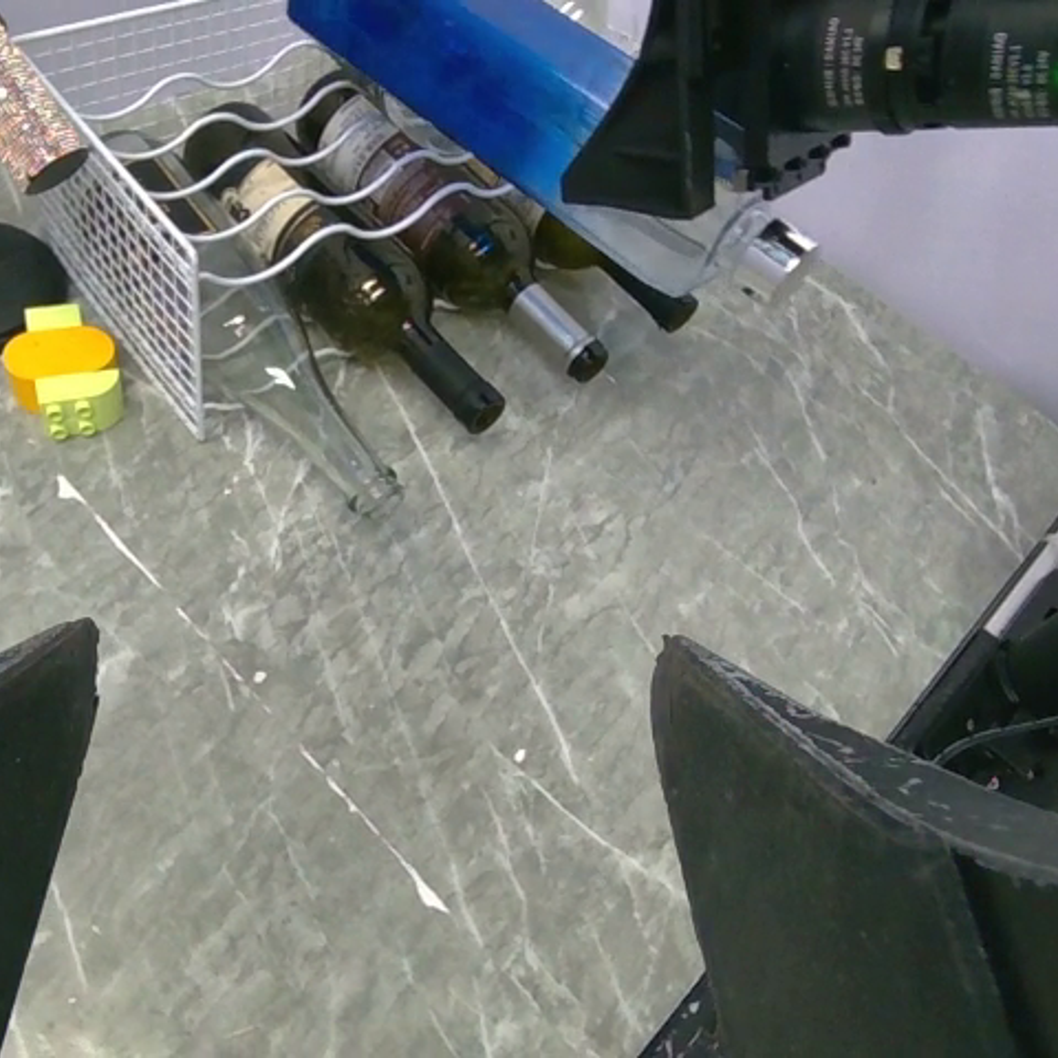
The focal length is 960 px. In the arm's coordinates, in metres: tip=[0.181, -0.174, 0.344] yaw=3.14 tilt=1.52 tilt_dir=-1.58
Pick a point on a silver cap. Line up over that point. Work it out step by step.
Silver cap: at (781, 254)
Spot straight below the gripper: (275, 1019)
Gap right in the image ≈ 0.179 m
Gap up in the image ≈ 0.263 m
Image right, in the arm's axes = (cos(yaw), sin(yaw)) = (cos(3.14), sin(3.14)) = (-1.000, 0.002)
Image up, in the arm's axes = (-sin(yaw), cos(yaw)) = (-0.002, -1.000)
Move = gap right · image right + gap up · image up = 0.179 · (-1.000, 0.002) + 0.263 · (-0.002, -1.000) = (-0.180, -0.263) m
Target = tip + move = (0.181, -0.174) + (-0.180, -0.263) = (0.001, -0.437) m
Distance to move = √((-0.180)² + (-0.263)²) = 0.319 m
Lined up before moving (within 0.02 m)? 0.319 ≥ 0.02, so no
